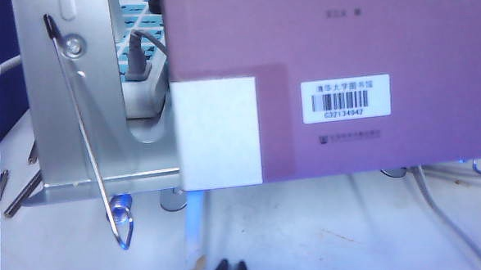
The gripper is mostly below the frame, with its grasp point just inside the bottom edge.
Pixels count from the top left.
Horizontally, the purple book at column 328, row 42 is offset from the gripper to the right.
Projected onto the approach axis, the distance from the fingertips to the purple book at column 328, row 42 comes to 87 millimeters.
